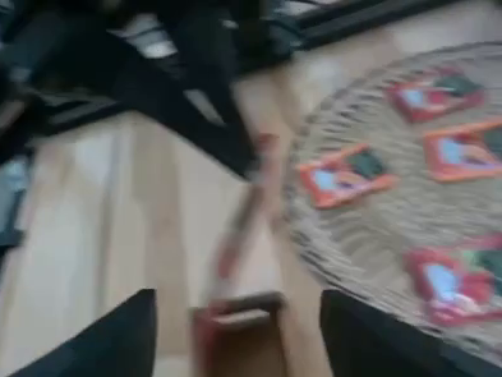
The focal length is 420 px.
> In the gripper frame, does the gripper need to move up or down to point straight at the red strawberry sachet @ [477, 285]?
down
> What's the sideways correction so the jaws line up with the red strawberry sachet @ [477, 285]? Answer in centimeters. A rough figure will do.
19 cm to the right
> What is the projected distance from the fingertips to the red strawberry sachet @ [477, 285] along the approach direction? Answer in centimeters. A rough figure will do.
18 cm
